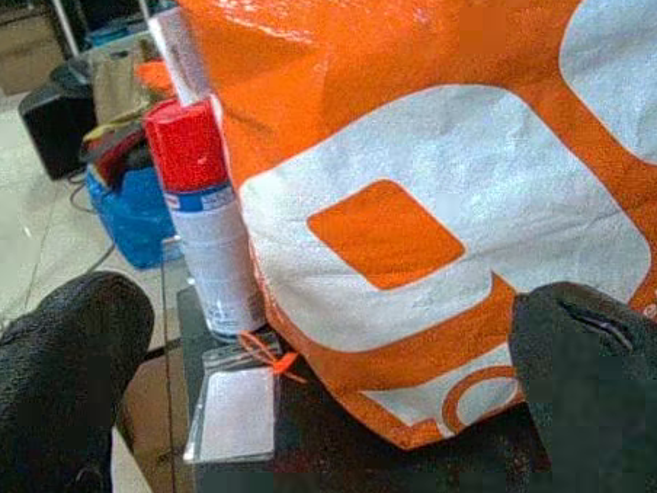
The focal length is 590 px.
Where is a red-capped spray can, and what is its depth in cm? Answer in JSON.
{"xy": [183, 138], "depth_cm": 37.5}
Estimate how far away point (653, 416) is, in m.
0.066
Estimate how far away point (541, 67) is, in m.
0.248
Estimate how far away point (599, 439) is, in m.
0.075
